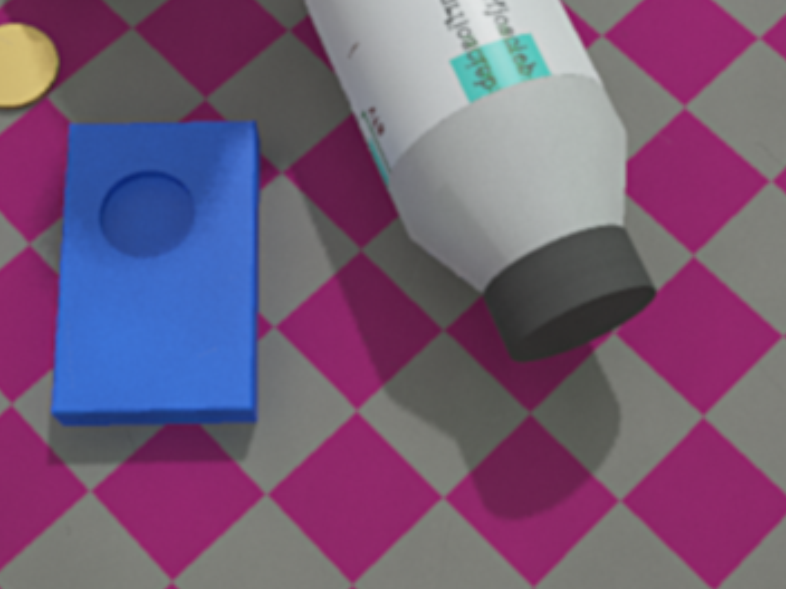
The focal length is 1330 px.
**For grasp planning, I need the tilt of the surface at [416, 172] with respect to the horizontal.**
Around 59°

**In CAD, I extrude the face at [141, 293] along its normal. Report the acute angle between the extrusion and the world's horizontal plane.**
Around 90°

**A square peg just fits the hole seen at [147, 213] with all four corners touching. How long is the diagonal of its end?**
Around 0.8 in

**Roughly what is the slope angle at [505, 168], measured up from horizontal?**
Around 31°

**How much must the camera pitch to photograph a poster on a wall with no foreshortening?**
Around 70°

